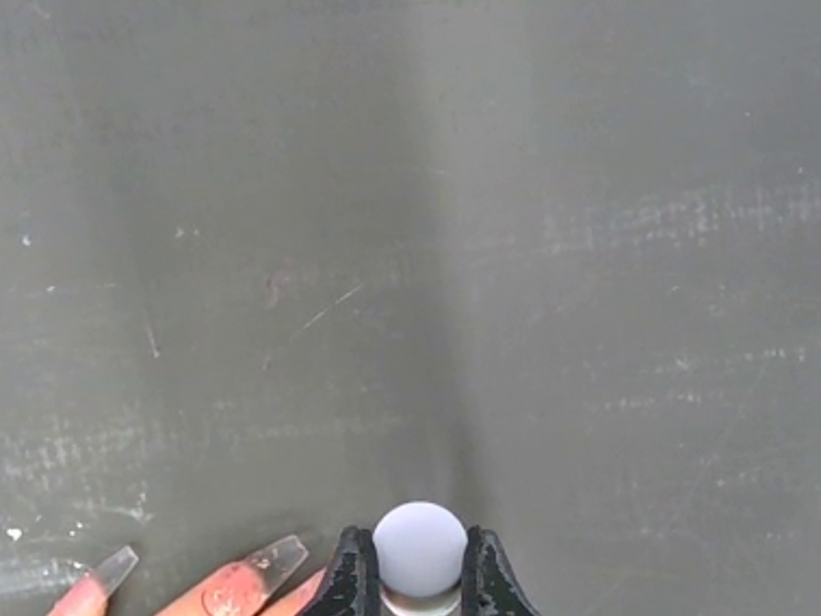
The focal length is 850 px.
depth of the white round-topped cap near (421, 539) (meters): 0.13
